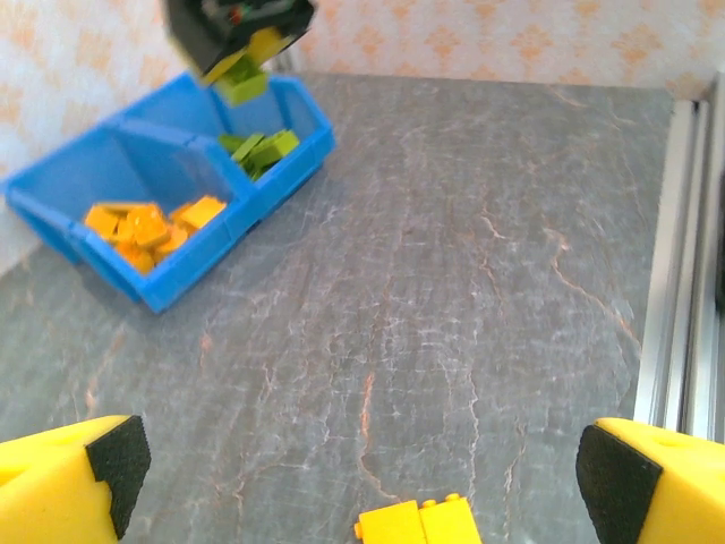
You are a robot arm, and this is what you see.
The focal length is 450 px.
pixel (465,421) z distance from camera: 334 mm
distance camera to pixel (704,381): 323 mm
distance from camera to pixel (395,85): 729 mm
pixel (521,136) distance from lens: 571 mm
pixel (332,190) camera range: 560 mm
